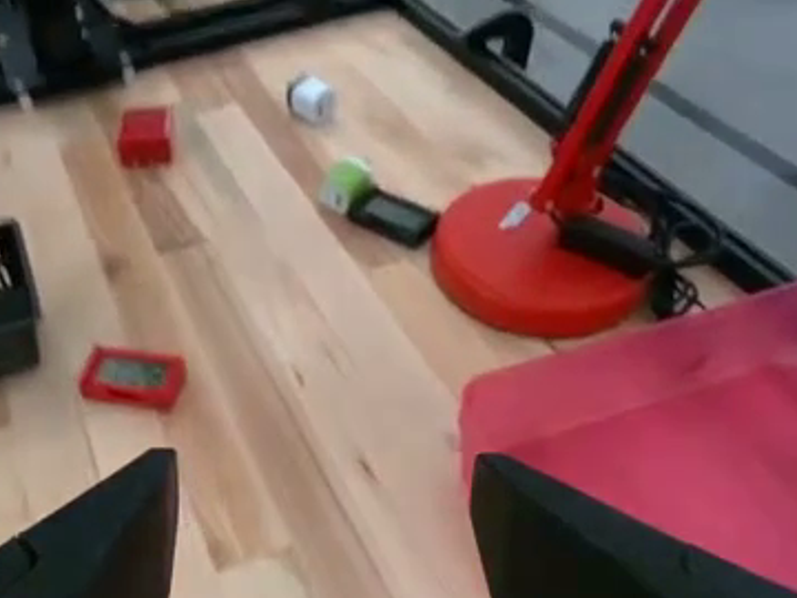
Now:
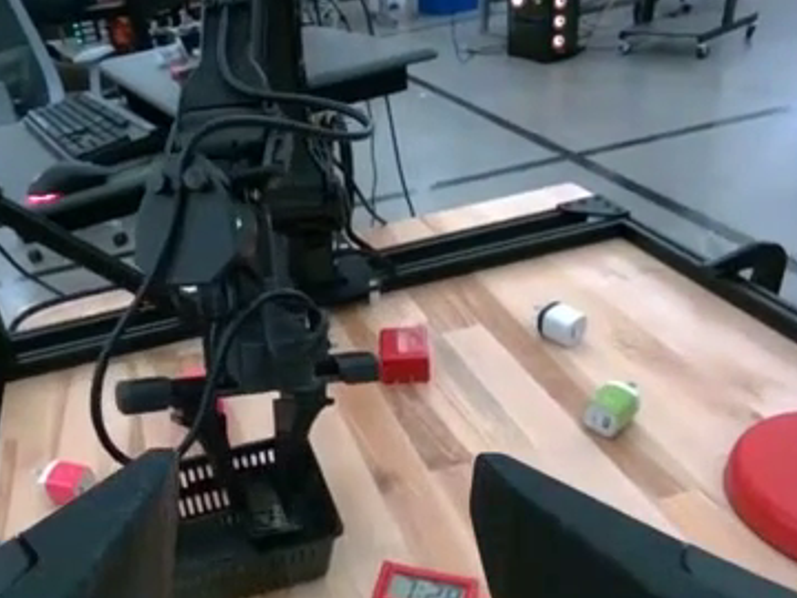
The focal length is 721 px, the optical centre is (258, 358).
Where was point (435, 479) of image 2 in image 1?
[163, 262]
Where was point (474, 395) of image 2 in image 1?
[216, 176]
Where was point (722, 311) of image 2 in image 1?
[468, 85]
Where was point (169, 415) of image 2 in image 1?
out of view
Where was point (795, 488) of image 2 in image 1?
[486, 253]
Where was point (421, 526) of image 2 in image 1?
[142, 309]
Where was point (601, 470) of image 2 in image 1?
[323, 245]
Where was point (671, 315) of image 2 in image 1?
[421, 90]
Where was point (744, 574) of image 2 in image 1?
on the gripper
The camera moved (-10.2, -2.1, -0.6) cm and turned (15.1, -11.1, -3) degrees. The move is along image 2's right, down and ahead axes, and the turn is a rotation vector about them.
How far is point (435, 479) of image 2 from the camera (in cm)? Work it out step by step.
Match in image 1: (163, 262)
Lens distortion: small
Corrected for the turn = (163, 262) rotated by (-15.1, 11.1, 3) degrees = (304, 452)
Parallax in x = 304 − 435 = -131 px
Pixels from centre = 304 − 258 = 46 px
Depth = (focal length × move right − pixels from centre × move ahead) / parallax = (721 × (-10.2) − 46 × (-0.6)) / (-131) = (-7354.2 − (-27.6)) / (-131) = -7326.6 / (-131) = 55.9 cm
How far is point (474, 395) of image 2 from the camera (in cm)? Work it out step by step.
Match in image 1: (216, 176)
Lens distortion: small
Corrected for the turn = (216, 176) rotated by (-15.1, 11.1, 3) degrees = (361, 371)
Parallax in x = 361 − 474 = -113 px
Pixels from centre = 361 − 258 = 103 px
Depth = (focal length × move right − pixels from centre × move ahead) / parallax = (721 × (-10.2) − 103 × (-0.6)) / (-113) = (-7354.2 − (-61.8)) / (-113) = -7292.4 / (-113) = 64.5 cm
